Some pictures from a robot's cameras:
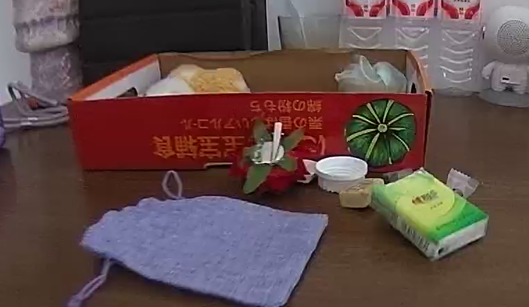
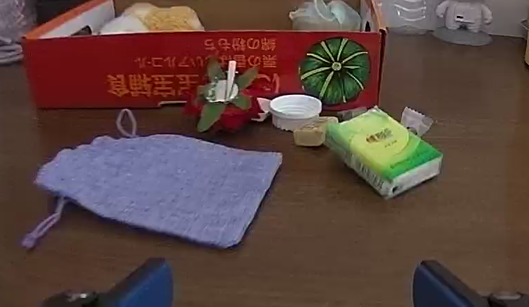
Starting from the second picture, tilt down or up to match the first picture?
Up
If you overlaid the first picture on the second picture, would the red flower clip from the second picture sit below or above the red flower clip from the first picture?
Above
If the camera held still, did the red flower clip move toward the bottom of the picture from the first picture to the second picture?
No
